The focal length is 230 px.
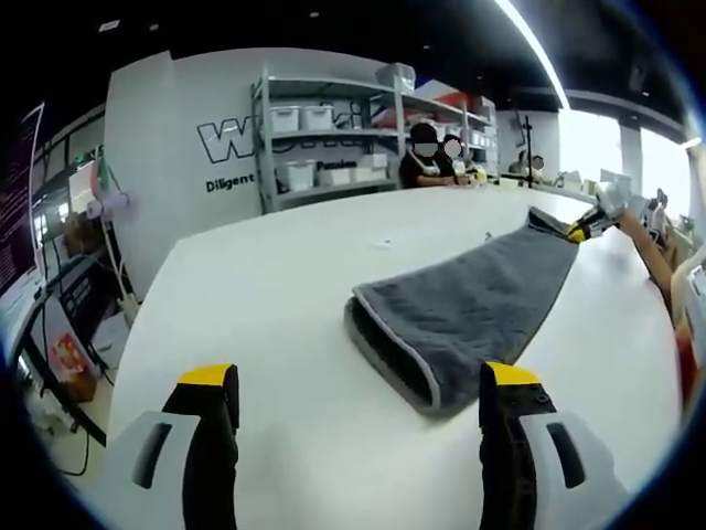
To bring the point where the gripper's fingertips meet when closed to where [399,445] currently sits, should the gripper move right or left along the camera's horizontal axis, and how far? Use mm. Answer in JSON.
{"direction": "right", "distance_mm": 30}

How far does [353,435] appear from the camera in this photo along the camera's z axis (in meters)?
0.125

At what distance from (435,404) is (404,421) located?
24 mm

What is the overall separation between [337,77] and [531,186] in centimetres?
264.0

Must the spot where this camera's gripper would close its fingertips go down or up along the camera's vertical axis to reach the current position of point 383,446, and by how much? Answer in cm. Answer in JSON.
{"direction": "down", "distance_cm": 6.5}

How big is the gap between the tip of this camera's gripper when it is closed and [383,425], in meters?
0.061

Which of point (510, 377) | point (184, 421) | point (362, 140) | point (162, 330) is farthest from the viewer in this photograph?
point (362, 140)

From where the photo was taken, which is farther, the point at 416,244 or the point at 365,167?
the point at 365,167

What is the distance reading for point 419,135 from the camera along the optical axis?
1612 mm

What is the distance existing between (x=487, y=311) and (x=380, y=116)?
134.01 inches

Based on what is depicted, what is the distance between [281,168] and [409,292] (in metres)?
2.425

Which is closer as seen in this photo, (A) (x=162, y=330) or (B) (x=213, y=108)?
(A) (x=162, y=330)

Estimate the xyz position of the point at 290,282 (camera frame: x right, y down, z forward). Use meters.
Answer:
(-0.098, 0.025, 0.335)

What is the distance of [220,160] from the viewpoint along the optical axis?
1958mm

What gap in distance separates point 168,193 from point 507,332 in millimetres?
2652

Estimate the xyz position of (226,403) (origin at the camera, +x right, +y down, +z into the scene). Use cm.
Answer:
(-5.3, 5.6, 7.1)

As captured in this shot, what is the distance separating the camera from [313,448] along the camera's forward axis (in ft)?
0.379

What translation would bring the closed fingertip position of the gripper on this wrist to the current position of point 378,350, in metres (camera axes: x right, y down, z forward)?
(0.021, 0.022, 0.065)

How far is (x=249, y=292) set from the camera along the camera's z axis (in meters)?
0.313

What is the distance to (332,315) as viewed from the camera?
0.256 meters

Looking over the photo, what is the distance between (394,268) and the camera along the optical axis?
350mm

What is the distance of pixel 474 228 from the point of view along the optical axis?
1.716 feet

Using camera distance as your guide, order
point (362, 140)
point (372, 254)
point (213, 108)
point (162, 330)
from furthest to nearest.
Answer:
point (362, 140)
point (213, 108)
point (372, 254)
point (162, 330)

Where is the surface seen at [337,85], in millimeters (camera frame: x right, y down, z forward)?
(-212, -1875, 1913)

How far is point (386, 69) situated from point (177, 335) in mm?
3361

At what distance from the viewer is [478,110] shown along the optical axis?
3879 millimetres

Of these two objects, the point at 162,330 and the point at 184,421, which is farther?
the point at 162,330
